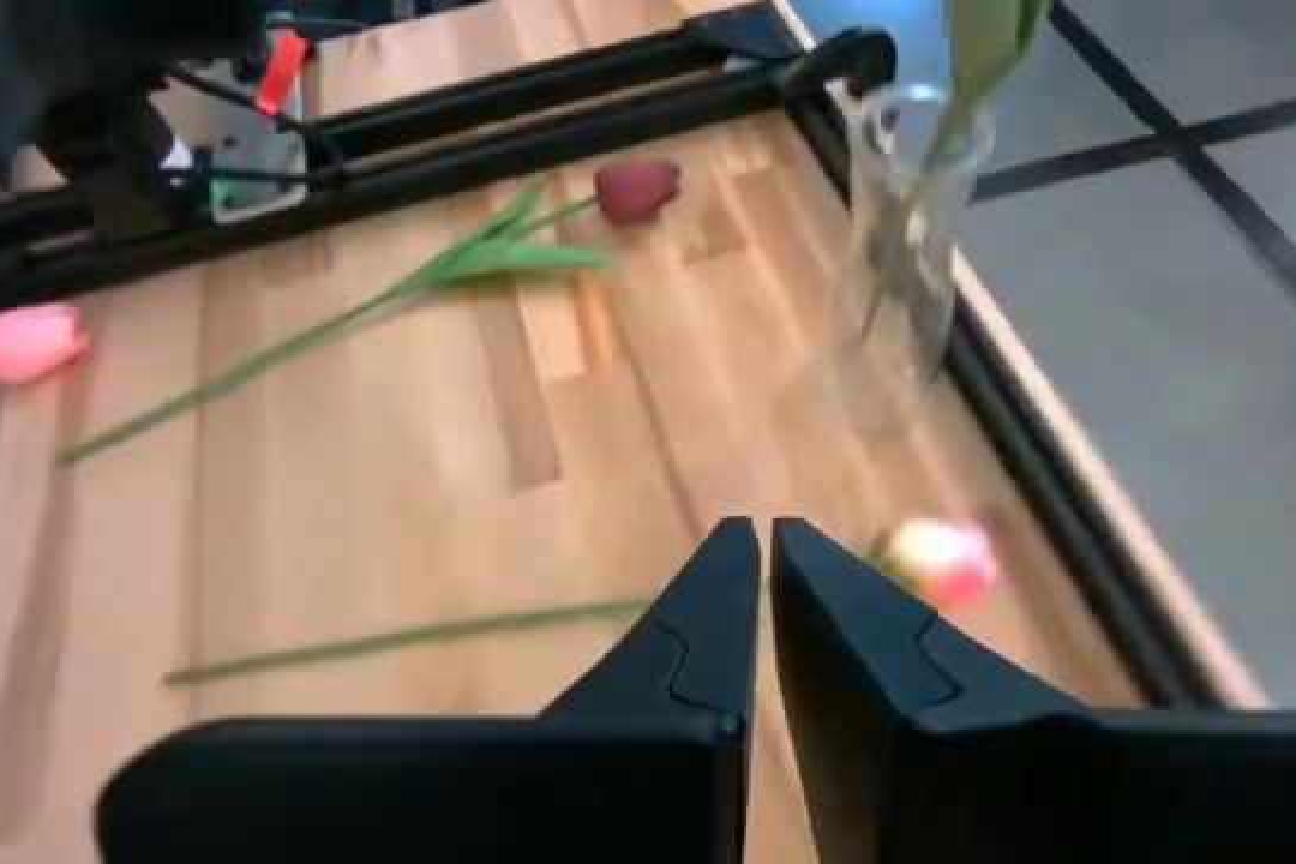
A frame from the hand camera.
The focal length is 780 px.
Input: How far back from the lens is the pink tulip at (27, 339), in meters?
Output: ~0.392 meters
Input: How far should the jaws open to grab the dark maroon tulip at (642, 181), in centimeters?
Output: ~3.3 centimeters
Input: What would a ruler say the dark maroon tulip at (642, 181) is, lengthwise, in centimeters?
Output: ~4.7 centimeters
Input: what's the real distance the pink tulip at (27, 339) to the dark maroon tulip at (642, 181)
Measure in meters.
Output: ~0.325 meters
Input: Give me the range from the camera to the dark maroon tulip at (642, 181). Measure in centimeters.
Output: ~42.9 centimeters
